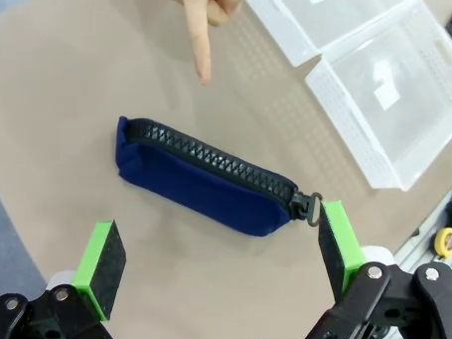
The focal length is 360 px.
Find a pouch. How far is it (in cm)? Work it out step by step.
Position in the image: (207, 189)
Edges: (116, 141), (296, 219)
Size in the image = sqrt((296 - 116)^2 + (219 - 141)^2) = 196 px
True size ≈ 21.3 cm
Distance from the camera = focal length * true size / size in the image = 360 * 21.3 / 196 = 39.1 cm
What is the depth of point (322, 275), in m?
0.43
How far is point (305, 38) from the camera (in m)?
0.45
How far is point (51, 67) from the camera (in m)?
0.44
